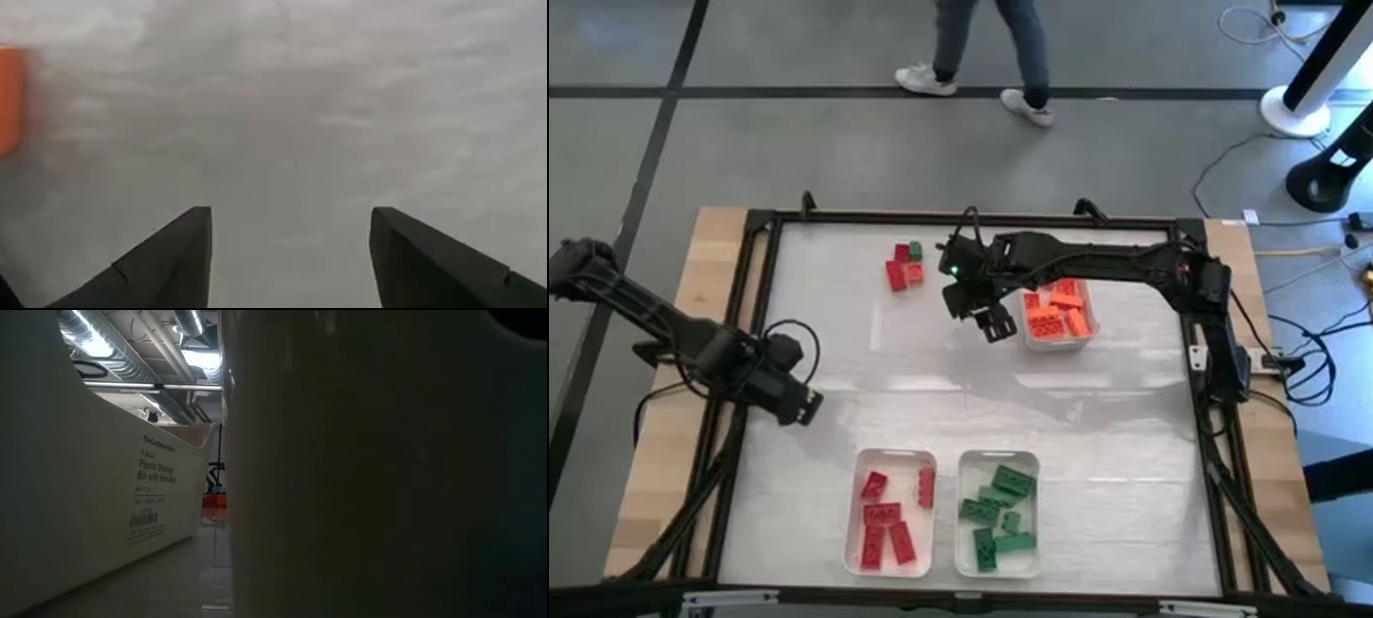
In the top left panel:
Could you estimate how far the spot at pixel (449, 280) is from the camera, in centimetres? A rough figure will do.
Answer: 7 cm
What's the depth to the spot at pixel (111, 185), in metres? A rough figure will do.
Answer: 0.17 m
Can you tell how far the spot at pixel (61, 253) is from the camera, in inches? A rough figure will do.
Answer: 7 in
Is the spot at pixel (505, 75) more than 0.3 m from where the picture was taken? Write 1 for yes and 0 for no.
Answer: 0
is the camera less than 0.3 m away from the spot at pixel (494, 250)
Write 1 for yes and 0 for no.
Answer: 1
